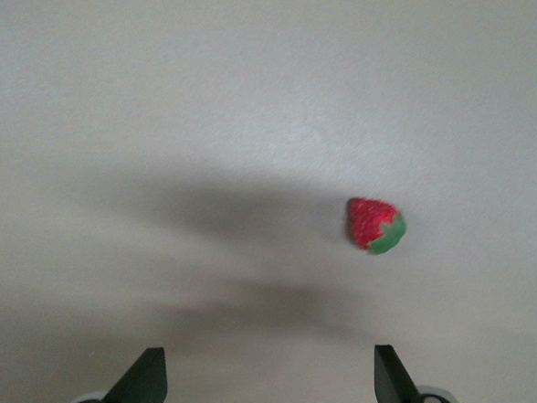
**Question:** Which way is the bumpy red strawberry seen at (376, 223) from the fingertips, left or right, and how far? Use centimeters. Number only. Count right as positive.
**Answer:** +6.1

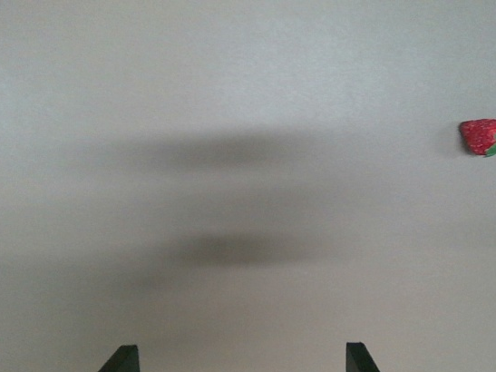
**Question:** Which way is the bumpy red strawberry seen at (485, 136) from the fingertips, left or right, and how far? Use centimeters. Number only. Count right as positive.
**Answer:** +20.2

